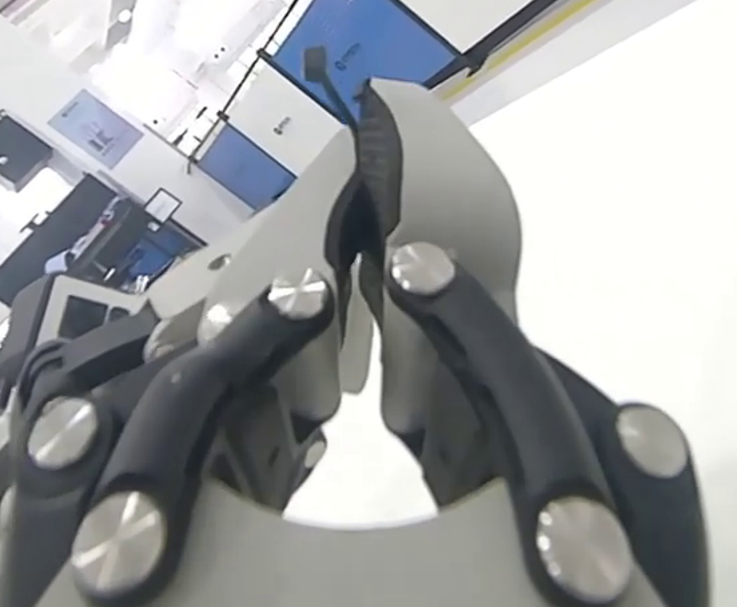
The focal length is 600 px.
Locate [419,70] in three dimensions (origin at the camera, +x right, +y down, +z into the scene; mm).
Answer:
(276, -1251, 2975)

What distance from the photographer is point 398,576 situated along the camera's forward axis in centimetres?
6.7

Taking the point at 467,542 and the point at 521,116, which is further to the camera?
the point at 521,116

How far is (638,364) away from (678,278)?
0.049 m

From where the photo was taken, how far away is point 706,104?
1.139 ft

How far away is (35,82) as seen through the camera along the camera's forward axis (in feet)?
11.950

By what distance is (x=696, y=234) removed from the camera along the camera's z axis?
0.310 metres

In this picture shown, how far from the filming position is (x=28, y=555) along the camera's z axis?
7.5 centimetres

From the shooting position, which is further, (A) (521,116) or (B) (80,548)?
(A) (521,116)

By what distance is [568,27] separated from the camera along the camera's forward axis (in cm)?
217.2

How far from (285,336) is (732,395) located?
0.232 meters

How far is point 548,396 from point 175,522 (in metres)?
0.043

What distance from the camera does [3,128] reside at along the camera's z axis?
3583mm

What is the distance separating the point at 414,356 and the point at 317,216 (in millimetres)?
32

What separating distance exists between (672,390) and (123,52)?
6.621 meters

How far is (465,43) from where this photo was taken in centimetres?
271.6

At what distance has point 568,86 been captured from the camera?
53.3cm

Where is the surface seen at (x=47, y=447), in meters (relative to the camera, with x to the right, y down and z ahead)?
(-0.037, 0.015, 0.080)

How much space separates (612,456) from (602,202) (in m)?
0.356

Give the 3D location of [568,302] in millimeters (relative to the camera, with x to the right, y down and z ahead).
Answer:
(124, -5, 377)
